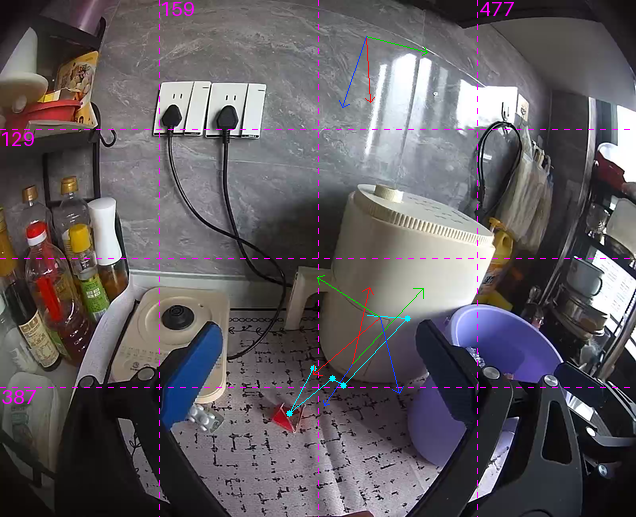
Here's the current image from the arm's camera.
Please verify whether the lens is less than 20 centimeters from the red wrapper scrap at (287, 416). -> No
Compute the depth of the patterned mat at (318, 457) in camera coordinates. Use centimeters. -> 22 centimeters
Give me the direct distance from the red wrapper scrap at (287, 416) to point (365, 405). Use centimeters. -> 11 centimeters
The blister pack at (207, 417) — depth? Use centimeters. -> 23 centimeters
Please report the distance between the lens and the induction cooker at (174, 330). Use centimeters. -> 32 centimeters
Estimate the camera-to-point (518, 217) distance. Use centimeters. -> 47 centimeters
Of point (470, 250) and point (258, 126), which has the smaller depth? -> Point (470, 250)
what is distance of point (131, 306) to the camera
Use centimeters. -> 35 centimeters
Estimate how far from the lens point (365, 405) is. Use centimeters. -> 30 centimeters
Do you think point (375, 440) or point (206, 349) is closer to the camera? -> Point (206, 349)
